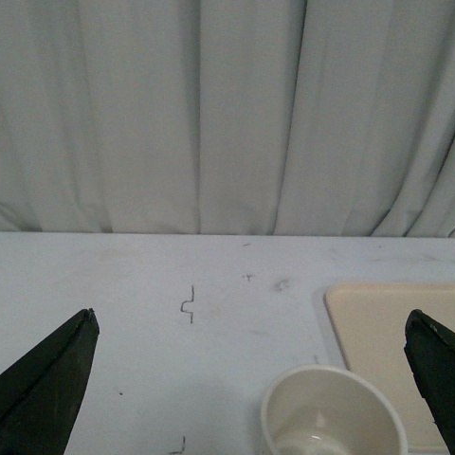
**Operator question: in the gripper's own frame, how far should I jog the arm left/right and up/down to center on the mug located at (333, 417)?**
9.7 cm to the right / 22.5 cm down

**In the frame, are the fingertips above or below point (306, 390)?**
above

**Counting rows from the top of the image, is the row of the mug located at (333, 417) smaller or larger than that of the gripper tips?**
larger

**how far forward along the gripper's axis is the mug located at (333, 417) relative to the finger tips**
12.0 cm

